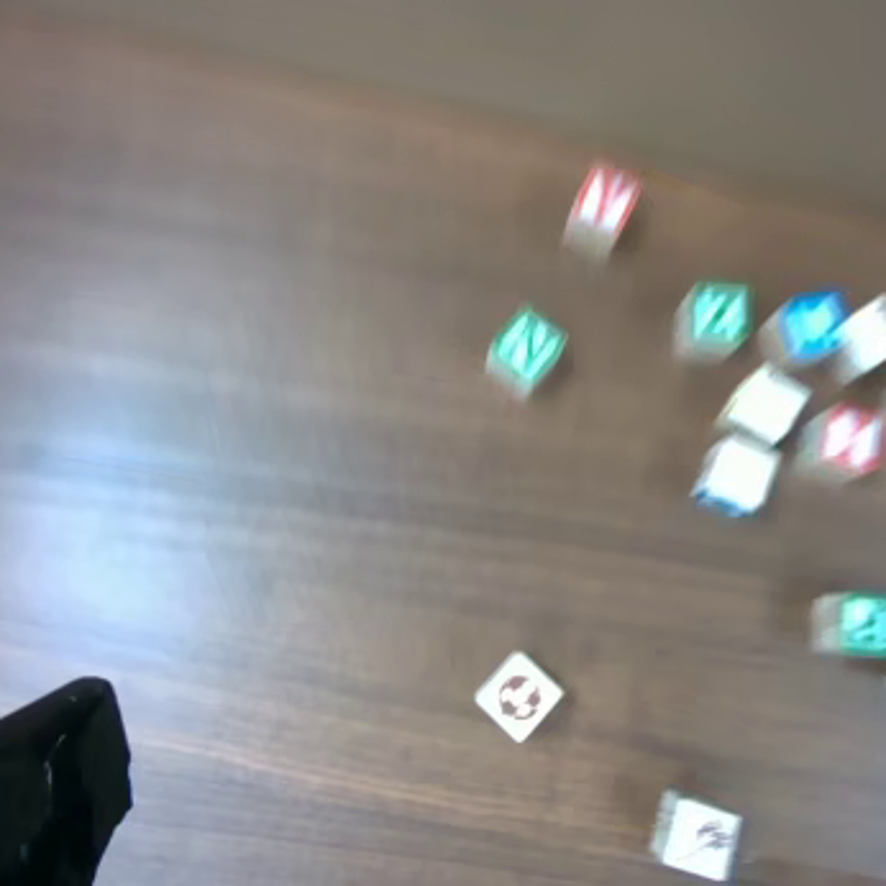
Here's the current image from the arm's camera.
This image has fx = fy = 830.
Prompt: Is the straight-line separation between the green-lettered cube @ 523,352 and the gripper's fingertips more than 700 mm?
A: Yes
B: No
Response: B: No

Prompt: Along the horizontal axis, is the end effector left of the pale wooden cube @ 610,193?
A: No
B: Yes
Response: B: Yes

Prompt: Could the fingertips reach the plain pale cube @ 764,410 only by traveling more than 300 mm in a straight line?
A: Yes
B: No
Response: A: Yes

